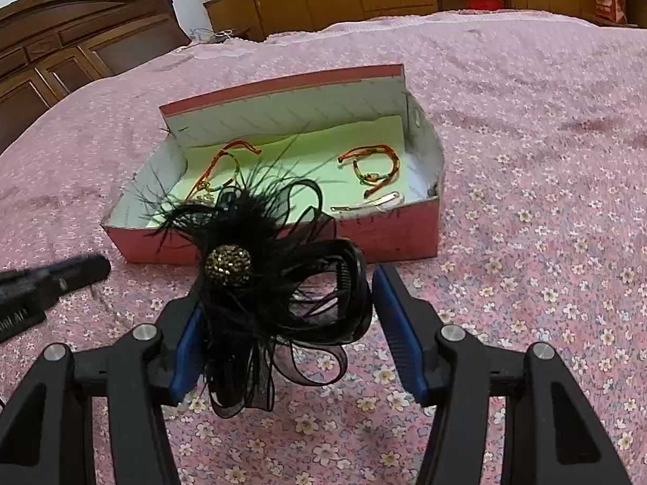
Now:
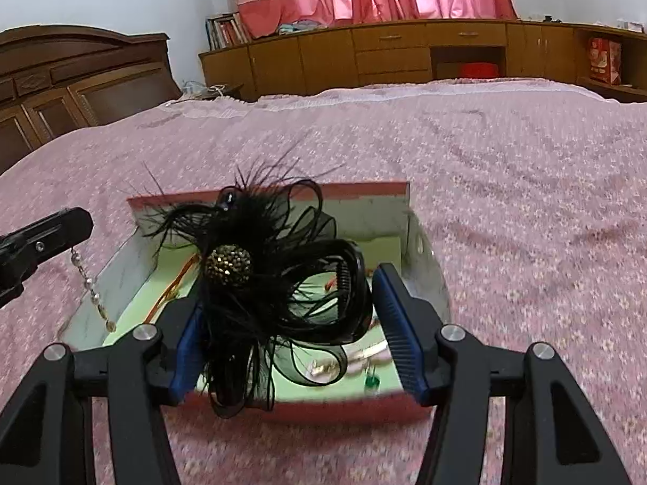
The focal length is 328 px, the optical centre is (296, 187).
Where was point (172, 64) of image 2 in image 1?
[178, 14]
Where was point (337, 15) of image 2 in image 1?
out of view
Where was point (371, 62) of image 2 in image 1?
out of view
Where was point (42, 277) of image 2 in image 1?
[77, 200]
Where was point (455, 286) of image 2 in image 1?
[452, 154]
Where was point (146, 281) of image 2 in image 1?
[178, 181]
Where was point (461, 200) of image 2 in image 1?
[457, 96]
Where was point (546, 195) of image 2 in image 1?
[535, 92]
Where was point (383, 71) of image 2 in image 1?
[388, 7]
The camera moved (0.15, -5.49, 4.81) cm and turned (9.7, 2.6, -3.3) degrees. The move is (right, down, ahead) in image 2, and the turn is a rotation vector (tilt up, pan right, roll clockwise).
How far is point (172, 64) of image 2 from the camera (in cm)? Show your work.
In image 1: (178, 14)
Lens distortion: too large to triangulate
Depth by eye ≈ 193.9 cm
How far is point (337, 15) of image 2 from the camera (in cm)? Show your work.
In image 1: out of view, so can't triangulate
Depth by eye ≈ 223.5 cm
